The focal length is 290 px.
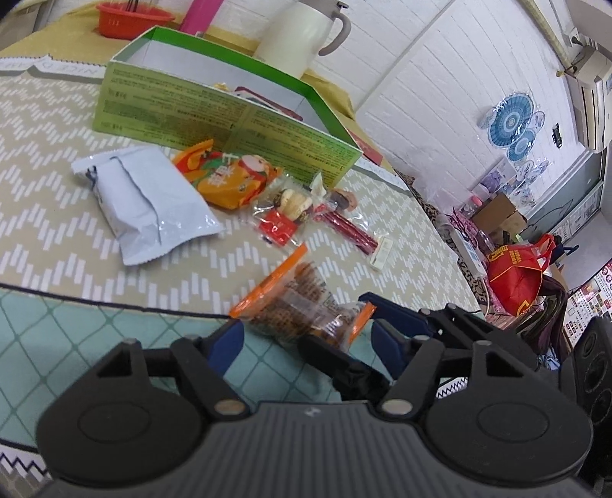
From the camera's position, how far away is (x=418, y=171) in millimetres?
1112

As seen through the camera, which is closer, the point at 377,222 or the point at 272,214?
the point at 272,214

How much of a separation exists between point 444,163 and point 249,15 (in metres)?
0.968

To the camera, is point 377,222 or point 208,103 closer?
point 208,103

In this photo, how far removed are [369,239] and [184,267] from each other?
0.208m

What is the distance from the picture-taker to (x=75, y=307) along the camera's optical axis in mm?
109

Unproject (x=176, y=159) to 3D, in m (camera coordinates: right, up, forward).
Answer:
(-0.121, 0.083, 0.216)

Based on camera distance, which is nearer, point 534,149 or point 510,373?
point 510,373

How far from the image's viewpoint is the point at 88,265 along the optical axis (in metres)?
0.127

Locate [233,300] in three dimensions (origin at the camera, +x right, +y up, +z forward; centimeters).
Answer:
(-5.3, -2.9, 17.9)

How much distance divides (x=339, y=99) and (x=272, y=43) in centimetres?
28.5

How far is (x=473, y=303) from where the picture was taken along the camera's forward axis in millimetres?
431

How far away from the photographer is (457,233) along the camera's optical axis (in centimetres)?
88.7

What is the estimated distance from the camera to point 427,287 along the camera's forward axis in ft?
1.157

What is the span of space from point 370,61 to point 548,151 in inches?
54.89

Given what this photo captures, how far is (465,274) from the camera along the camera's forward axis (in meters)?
0.753

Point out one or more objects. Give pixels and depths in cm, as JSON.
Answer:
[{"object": "orange-yellow packet", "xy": [233, 176], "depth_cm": 22.5}, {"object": "white packet", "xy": [142, 199], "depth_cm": 14.8}, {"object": "open green box", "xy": [214, 123], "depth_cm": 22.6}]

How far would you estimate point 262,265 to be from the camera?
214 millimetres
